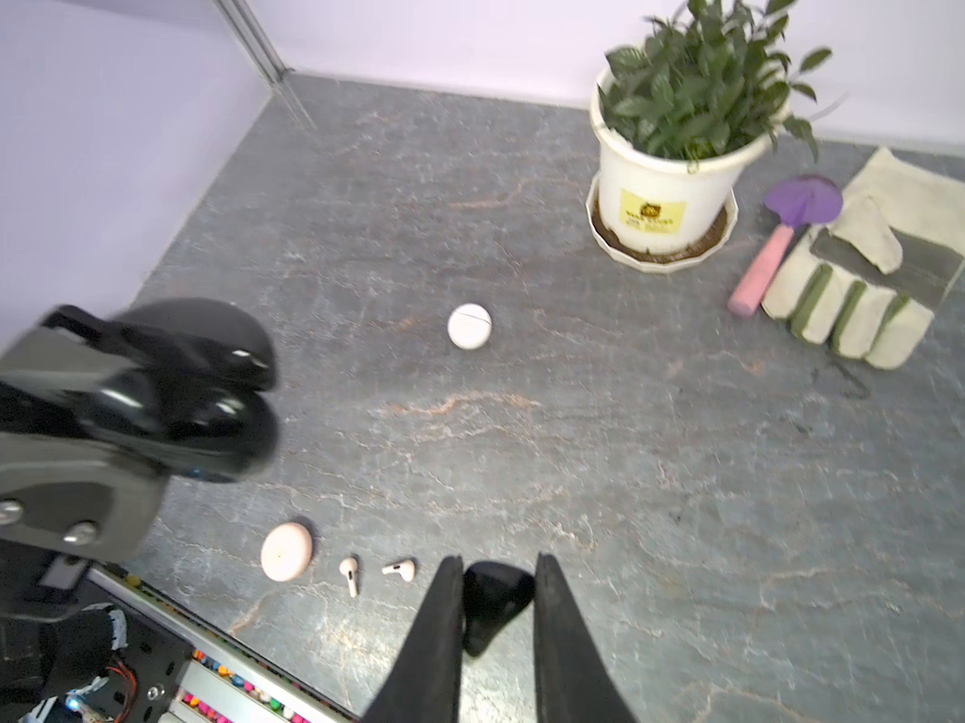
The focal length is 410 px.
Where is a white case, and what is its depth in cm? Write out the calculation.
Location: (469, 326)
Edges: (469, 303), (469, 350)
Size in the image = 350 - 303 = 47 px
Actual size: about 5.2 cm
Depth = focal length * actual size / size in the image = 410 * 5.2 / 47 = 45.4 cm
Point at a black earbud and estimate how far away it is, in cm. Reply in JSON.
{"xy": [493, 604], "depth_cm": 9.5}
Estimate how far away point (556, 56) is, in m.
0.56
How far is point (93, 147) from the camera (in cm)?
54.1
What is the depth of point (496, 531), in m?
0.39
